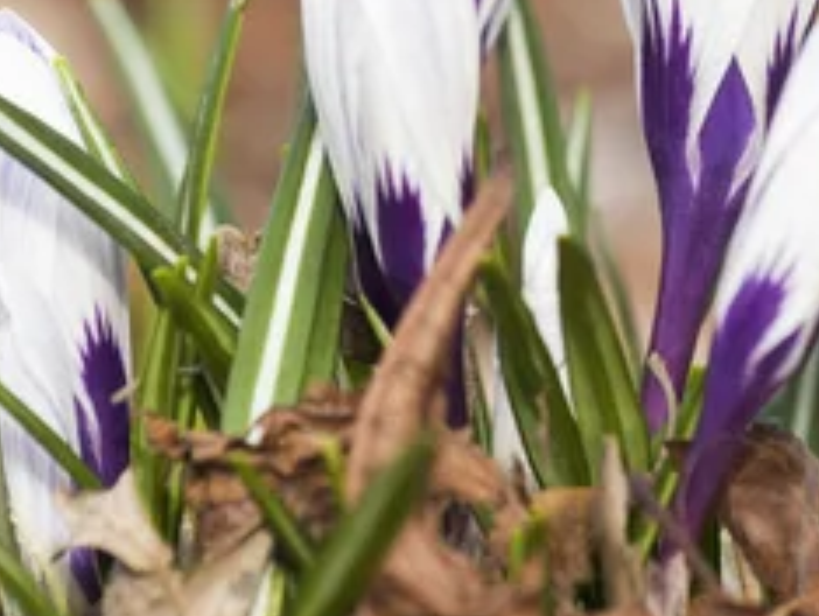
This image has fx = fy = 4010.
the crocus sprout at (x=40, y=306) camera range (millimetres) ... 426
